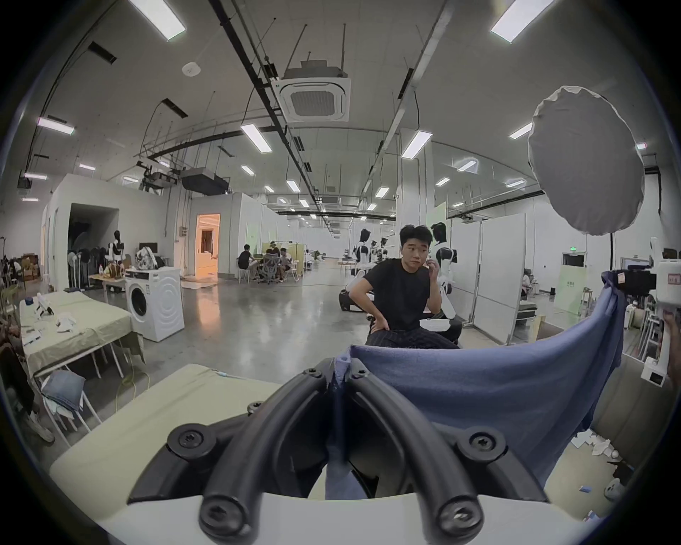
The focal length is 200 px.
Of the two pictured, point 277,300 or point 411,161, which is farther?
point 411,161

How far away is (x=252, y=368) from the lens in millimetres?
1686

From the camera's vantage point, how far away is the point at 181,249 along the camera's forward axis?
565.1 cm

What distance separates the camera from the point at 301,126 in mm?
5179

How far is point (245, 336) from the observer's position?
2.398m

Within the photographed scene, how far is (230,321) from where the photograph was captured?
9.254ft

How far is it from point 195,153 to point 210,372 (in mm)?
7683

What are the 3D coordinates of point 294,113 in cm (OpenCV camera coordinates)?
(-71.2, -248.1, 243.6)

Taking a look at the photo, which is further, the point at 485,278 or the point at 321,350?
the point at 485,278

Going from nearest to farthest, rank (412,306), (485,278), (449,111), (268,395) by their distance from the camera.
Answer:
(268,395), (412,306), (485,278), (449,111)

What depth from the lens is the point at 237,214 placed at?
239.01 inches

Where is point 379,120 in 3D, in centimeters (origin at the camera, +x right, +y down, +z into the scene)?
(110.9, -437.7, 460.2)

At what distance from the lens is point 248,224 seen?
654.5cm

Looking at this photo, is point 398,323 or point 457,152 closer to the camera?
point 398,323

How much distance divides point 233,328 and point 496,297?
152.58 inches

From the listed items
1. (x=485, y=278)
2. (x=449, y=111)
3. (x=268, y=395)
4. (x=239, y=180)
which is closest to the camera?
(x=268, y=395)

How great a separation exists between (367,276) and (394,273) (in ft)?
0.577

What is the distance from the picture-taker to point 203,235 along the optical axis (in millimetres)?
6287

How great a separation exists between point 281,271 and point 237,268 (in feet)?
5.018

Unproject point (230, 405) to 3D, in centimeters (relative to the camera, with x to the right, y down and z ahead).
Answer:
(-45.7, 54.9, 63.8)

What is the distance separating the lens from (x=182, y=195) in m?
5.312

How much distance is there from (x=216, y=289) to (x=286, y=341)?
3.628 meters

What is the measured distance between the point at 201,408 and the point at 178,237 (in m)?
7.279
